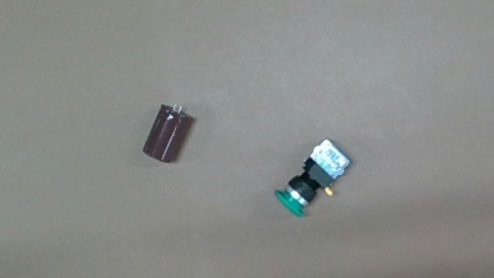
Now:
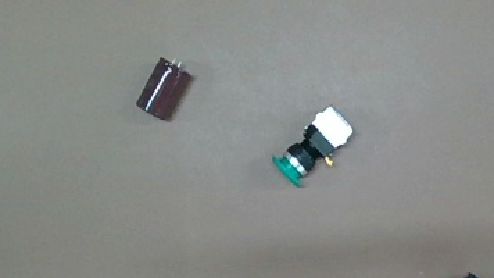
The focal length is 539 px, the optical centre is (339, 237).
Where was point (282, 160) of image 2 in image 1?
[284, 194]
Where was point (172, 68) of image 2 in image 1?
[173, 115]
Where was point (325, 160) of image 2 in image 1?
[325, 191]
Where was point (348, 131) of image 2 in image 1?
[345, 161]
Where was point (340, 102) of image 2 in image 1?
[336, 132]
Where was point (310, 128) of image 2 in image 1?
[308, 161]
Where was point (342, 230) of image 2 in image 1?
[346, 254]
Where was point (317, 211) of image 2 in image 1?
[321, 238]
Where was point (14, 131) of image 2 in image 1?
[33, 182]
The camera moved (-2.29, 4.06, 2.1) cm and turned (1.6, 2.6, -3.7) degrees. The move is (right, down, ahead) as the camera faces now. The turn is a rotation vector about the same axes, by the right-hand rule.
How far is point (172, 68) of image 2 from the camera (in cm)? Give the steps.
Match in image 1: (173, 115)
Lens distortion: small
Without the rotation = (173, 115) rotated by (-1.6, -2.6, 3.7) degrees = (155, 118)
Shift in y = 118 - 68 = 50 px
Pixels from centre = 118 - 237 = -119 px
Depth = (focal length * move down - pixels from centre * move ahead) / shift = (539 * 4.06 - (-119) * 2.1) / 50 = (2188.34 - (-249.9)) / 50 = 2438.24 / 50 = 48.8 cm
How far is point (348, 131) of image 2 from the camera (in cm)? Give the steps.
Match in image 1: (345, 161)
Lens distortion: small
Without the rotation = (345, 161) rotated by (-1.6, -2.6, 3.7) degrees = (325, 176)
Shift in y = 176 - 131 = 45 px
Pixels from centre = 176 - 237 = -61 px
Depth = (focal length * move down - pixels from centre * move ahead) / shift = (539 * 4.06 - (-61) * 2.1) / 45 = (2188.34 - (-128.1)) / 45 = 2316.44 / 45 = 51.5 cm
